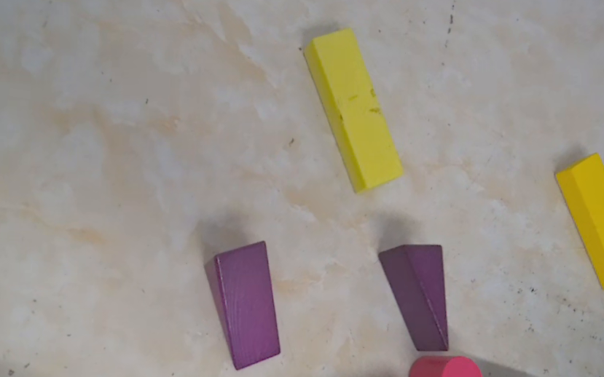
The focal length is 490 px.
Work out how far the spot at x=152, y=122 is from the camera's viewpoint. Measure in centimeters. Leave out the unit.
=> 27.6
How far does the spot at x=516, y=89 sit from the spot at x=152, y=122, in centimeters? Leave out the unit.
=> 26.5
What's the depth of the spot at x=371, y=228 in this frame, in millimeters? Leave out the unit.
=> 319
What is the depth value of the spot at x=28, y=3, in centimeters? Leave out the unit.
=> 26.5
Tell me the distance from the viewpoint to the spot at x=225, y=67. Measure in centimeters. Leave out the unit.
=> 30.4
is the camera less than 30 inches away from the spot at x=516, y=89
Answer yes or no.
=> Yes
